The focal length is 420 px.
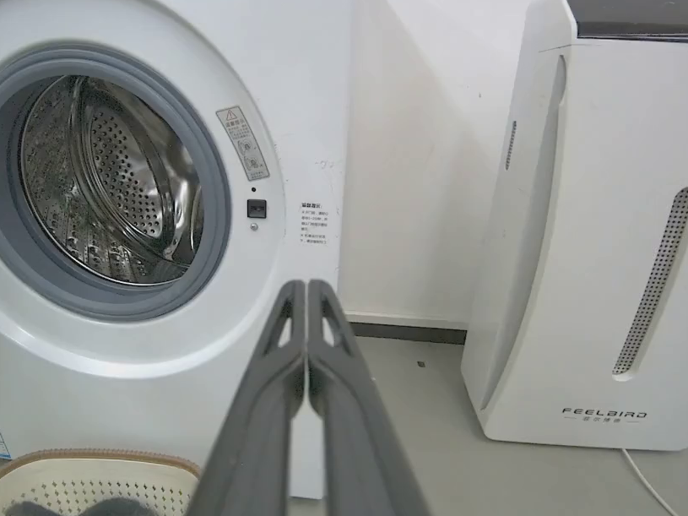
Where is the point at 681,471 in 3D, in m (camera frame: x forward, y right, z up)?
(0.758, 0.592, -0.375)

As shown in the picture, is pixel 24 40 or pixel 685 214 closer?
pixel 24 40

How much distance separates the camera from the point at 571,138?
22.96 inches

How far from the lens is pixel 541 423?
2.532ft

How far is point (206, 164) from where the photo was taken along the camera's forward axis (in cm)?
45.1

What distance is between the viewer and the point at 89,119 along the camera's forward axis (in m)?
0.802

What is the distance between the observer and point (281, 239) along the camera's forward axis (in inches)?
18.98

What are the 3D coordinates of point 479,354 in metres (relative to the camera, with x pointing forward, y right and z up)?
(0.851, 0.265, -0.191)

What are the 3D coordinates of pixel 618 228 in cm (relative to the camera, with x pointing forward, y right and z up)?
(61.7, 38.1, 4.1)

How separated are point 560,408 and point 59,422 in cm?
82.7

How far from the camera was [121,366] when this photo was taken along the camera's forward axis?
55.4 centimetres

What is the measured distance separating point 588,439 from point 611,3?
69.7cm

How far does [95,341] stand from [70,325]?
0.041 metres

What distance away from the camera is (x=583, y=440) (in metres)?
0.785

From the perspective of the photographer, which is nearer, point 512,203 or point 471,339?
point 512,203

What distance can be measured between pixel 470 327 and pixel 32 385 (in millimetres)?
811

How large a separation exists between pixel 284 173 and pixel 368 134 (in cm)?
52.9

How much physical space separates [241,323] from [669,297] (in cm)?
62.6

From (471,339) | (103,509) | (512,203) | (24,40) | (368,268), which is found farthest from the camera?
(368,268)

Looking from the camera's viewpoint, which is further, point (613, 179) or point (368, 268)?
point (368, 268)

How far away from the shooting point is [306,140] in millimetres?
427

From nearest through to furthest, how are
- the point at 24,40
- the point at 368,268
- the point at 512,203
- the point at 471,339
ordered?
the point at 24,40 → the point at 512,203 → the point at 471,339 → the point at 368,268

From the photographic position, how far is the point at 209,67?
417 millimetres
